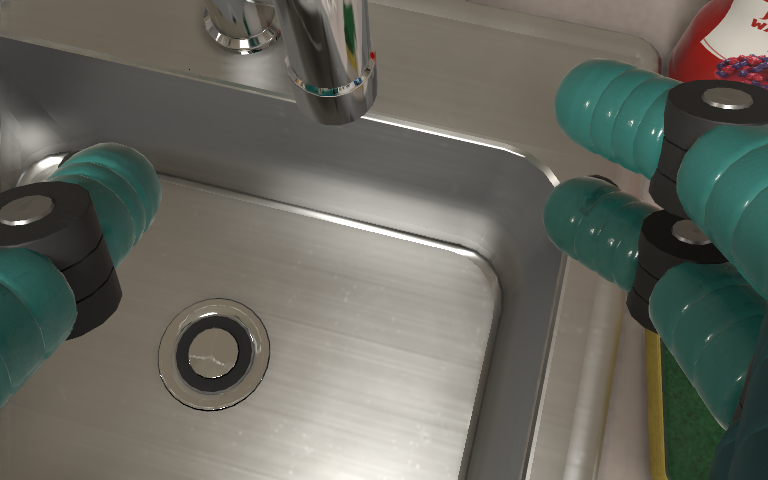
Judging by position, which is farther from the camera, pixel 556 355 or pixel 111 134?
pixel 111 134

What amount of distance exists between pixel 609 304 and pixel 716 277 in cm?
30.2

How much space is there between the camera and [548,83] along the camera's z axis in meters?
0.439

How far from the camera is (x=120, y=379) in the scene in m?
0.559

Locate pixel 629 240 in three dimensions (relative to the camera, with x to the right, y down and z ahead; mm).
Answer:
(41, 0, 117)

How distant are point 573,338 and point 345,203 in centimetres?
24.1

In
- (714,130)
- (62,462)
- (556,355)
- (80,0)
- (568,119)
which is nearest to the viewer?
(714,130)

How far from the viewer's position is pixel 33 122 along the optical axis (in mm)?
575

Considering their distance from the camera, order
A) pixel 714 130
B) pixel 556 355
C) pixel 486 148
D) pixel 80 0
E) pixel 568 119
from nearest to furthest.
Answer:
pixel 714 130
pixel 568 119
pixel 556 355
pixel 486 148
pixel 80 0

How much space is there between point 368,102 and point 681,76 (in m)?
0.289

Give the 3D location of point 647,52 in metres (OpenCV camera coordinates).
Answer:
(0.167, -0.119, 0.442)

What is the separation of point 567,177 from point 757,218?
1.132 feet

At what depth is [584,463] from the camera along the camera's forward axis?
14.44 inches

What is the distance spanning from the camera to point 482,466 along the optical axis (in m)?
0.478

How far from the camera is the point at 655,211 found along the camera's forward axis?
4.75 inches

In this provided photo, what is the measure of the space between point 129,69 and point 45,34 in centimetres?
6.0

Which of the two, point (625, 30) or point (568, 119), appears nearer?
point (568, 119)

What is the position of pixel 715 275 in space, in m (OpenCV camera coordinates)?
(0.049, 0.005, 0.103)

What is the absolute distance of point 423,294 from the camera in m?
0.575

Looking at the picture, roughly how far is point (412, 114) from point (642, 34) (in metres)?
0.160

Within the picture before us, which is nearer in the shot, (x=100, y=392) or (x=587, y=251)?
(x=587, y=251)

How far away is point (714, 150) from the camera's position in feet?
0.302

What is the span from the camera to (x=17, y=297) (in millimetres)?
92
